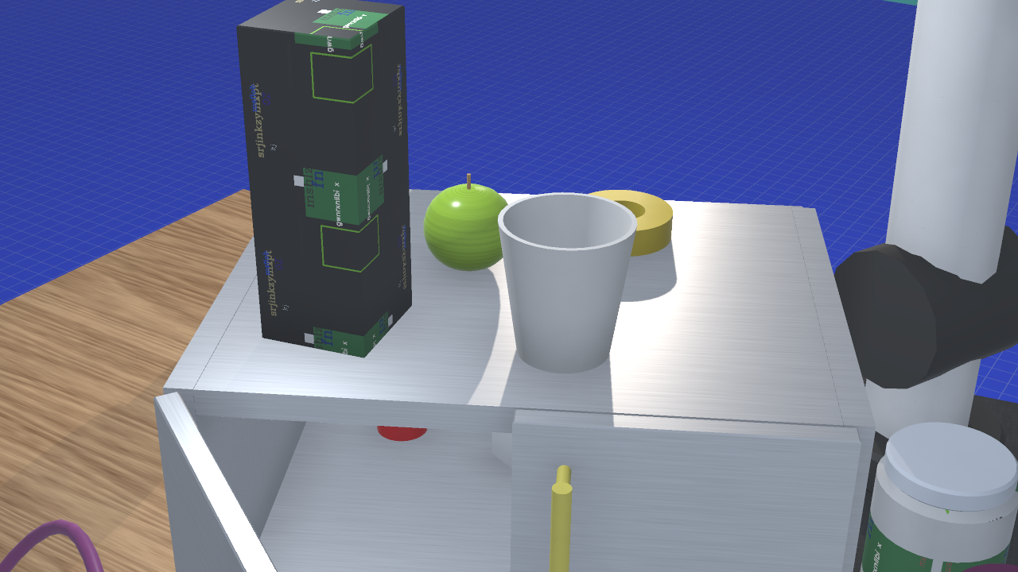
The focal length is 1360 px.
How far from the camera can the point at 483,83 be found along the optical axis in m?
4.484

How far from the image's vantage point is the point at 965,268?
94.3 centimetres

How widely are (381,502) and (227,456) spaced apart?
16.2 centimetres

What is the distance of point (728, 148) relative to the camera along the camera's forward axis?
399.0 centimetres

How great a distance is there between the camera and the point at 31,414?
3.613 ft

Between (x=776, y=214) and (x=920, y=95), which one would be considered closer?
(x=920, y=95)

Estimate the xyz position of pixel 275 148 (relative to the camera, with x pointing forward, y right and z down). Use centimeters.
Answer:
(75.4, -12.9, -7.6)

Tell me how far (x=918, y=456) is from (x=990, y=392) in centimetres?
206.7

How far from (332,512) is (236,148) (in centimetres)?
311.3

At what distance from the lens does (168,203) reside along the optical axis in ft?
11.810

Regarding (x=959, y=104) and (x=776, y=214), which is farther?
(x=776, y=214)

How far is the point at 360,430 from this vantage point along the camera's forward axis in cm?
105.3

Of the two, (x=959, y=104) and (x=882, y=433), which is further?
(x=882, y=433)

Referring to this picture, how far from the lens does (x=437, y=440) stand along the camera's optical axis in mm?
1043

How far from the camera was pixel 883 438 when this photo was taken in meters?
1.020

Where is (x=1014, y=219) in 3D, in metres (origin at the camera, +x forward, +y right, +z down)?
(3.565, 1.321, -0.174)

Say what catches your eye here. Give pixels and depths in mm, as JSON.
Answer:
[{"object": "jar", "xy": [941, 501], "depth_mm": 838}]

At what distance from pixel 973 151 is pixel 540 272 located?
341 mm
